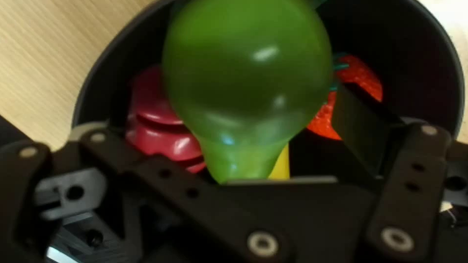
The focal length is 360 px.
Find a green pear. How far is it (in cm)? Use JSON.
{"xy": [248, 52], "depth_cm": 11.7}
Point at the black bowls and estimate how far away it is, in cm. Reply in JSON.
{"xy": [420, 57], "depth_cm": 14.9}
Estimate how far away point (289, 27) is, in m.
0.119
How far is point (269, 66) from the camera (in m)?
0.119
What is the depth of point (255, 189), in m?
0.091
